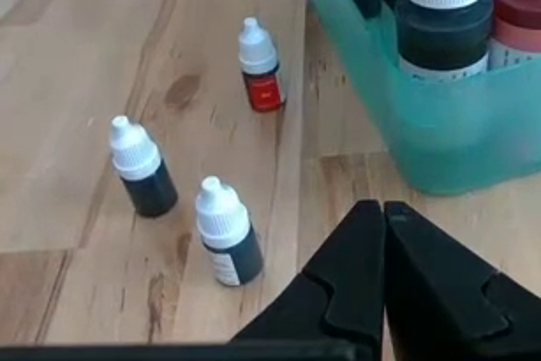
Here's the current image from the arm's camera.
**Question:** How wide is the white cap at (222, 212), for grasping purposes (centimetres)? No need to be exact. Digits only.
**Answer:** 2

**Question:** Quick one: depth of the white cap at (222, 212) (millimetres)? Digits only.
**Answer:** 196

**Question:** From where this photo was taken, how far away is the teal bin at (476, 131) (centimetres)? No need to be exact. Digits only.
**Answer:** 21

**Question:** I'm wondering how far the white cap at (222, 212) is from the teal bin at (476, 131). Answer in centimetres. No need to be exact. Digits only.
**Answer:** 9

